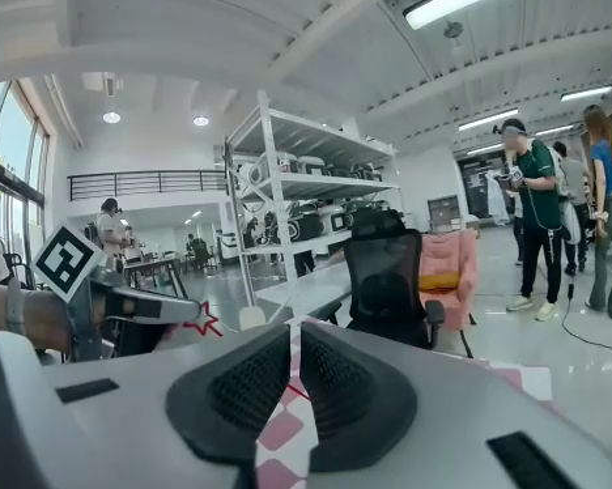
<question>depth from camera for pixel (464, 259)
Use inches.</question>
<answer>56.5</answer>
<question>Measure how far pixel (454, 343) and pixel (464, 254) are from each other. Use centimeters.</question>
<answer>73.2</answer>
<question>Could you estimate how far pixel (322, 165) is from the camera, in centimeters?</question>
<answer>165.0</answer>
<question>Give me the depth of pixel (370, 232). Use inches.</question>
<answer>52.5</answer>
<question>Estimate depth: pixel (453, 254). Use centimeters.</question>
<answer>157.8</answer>
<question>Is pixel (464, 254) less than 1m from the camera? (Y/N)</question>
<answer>N</answer>
